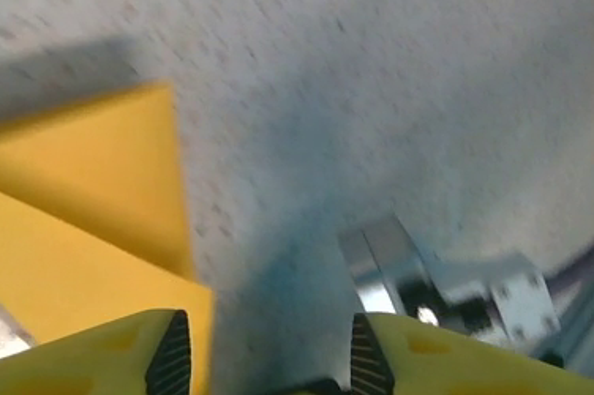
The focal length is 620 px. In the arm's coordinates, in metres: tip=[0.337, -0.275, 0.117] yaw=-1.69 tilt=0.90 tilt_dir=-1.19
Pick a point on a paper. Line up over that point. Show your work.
Paper: pixel (75, 193)
Spot straight below the gripper: (15, 232)
Offset right in the picture ≈ 0.017 m
Offset up in the picture ≈ 0.007 m
Picture right, in the arm's axes = (cos(yaw), sin(yaw)) = (cos(-1.69), sin(-1.69)) = (-0.119, -0.993)
Picture up, in the arm's axes = (-sin(yaw), cos(yaw)) = (0.993, -0.119)
Move = offset right · picture right + offset up · picture up = 0.017 · (-0.119, -0.993) + 0.007 · (0.993, -0.119) = (0.005, -0.018) m
Target = tip + move = (0.337, -0.275) + (0.005, -0.018) = (0.342, -0.293) m
Length of the move = √(0.005² + (-0.018)²) = 0.019 m
Already lined up (within 0.02 m)? 0.019 < 0.02, so yes
